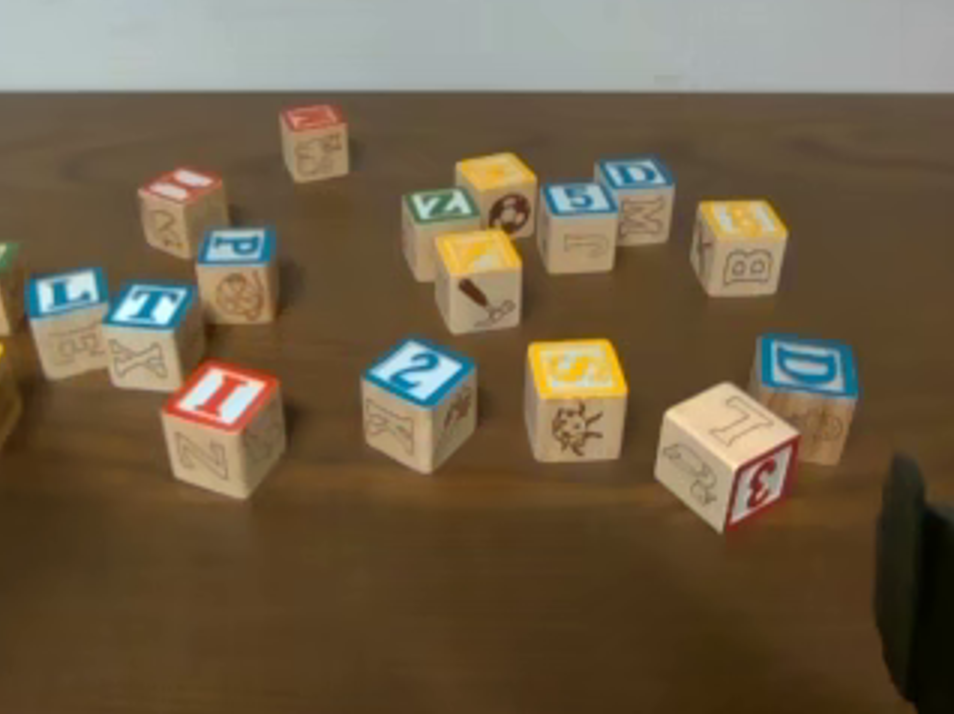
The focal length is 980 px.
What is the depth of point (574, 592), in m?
0.28
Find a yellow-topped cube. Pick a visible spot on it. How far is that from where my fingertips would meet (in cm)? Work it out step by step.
Where the fingertips would meet: at (378, 608), depth ≈ 9.5 cm
Yellow-topped cube: at (574, 391), depth ≈ 31.8 cm
Ahead = object depth - fingertip depth = 31.8 - 9.5 = 22.3 cm
Right of the fingertips ≈ 6.3 cm
Down from the fingertips ≈ 1.1 cm
Total distance = √(ahead² + right² + down²) = √(22.3² + 6.3² + 1.1²) = 23.2 cm
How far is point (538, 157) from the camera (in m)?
0.52
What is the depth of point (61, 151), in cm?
55.6
